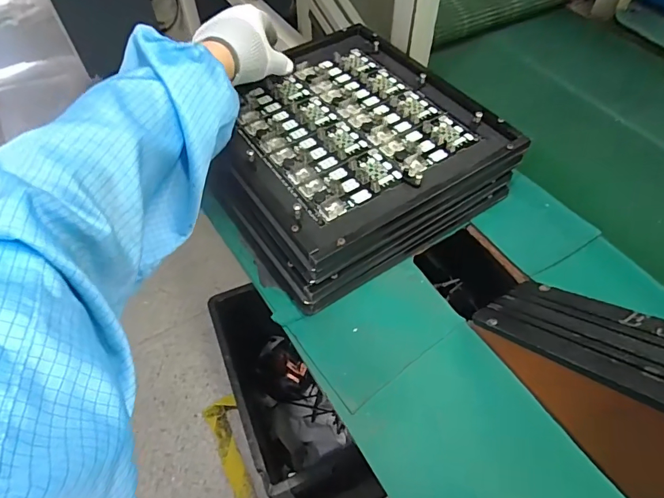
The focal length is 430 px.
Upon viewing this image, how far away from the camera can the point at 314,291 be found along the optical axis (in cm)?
39.5

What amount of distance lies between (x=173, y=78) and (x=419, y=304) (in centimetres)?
29.2

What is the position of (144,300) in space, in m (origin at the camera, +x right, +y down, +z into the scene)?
(-0.529, 0.145, 1.223)

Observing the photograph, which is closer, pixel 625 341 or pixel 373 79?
pixel 625 341

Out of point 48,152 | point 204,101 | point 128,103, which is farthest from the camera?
point 204,101

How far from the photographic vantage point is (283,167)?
0.443m

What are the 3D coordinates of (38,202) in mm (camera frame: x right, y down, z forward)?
(-146, -23, 216)

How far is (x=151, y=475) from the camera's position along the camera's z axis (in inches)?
38.12

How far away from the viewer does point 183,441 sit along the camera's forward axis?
3.344 ft

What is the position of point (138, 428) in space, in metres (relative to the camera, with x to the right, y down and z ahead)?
(-0.462, 0.429, 1.038)

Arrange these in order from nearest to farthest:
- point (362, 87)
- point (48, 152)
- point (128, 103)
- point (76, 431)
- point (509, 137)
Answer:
point (76, 431) → point (48, 152) → point (128, 103) → point (509, 137) → point (362, 87)

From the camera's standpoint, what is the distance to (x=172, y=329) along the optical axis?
1187mm

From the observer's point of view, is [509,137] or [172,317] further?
[172,317]

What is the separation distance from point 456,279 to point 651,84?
40.2 centimetres

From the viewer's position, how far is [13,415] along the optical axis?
0.494 feet

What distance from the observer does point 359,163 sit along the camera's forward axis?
0.443 metres

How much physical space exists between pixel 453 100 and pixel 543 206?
0.158m

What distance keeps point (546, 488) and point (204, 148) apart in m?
0.370

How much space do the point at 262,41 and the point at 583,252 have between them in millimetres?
395

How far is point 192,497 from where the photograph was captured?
0.949 metres

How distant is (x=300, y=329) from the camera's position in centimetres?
41.0

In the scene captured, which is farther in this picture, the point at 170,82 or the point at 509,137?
the point at 509,137

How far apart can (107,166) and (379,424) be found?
0.281 metres
